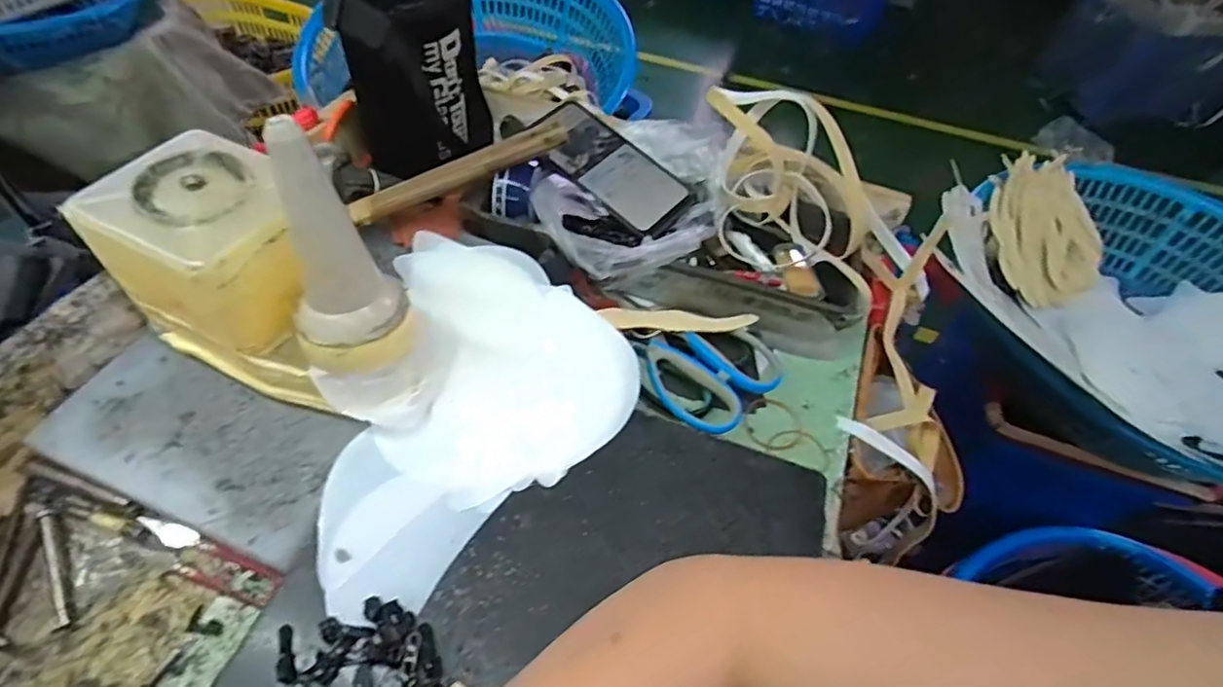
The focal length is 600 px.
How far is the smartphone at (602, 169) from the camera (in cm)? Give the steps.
Edges: (541, 117), (674, 222)
True size parallel to the image plane ≈ 15.6 cm
Apparent size = √((674 - 541)² + (222 - 117)²) = 169 px
Distance from the camera = focal length · true size / apparent size = 600 · 15.6 / 169 = 55.4 cm
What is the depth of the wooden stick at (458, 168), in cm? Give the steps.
Edges: (351, 218), (566, 129)
True size parallel to the image plane ≈ 19.9 cm
Apparent size = √((566 - 351)² + (218 - 129)²) = 233 px
Distance from the camera = focal length · true size / apparent size = 600 · 19.9 / 233 = 51.2 cm
